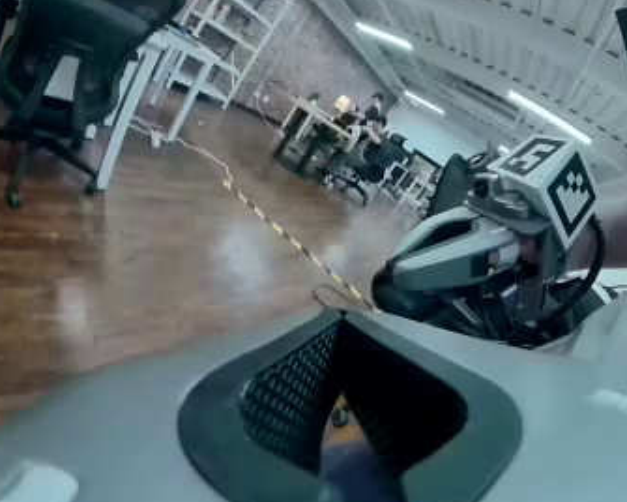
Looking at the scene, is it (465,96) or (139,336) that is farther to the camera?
(465,96)

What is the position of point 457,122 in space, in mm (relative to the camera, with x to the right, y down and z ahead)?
(2646, -2254, 4386)

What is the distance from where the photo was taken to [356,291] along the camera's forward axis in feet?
6.678

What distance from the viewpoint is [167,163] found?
1.839m

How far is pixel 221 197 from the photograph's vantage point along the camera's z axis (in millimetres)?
1973

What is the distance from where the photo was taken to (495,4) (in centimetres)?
196.9

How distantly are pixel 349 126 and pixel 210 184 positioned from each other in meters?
2.156

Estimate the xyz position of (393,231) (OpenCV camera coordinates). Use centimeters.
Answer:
(113.9, -25.6, 392.8)

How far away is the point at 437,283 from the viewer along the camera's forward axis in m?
0.204

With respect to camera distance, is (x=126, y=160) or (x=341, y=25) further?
(x=341, y=25)

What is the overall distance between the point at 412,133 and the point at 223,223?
14.585 ft

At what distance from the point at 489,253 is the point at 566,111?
4935 mm

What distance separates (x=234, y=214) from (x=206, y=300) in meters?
0.832

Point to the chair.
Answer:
[77, 23]

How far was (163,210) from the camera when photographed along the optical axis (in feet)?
4.791

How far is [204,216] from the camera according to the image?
1.667 meters

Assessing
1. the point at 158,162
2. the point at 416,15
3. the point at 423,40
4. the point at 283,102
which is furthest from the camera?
the point at 283,102

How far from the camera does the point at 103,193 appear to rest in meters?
1.233
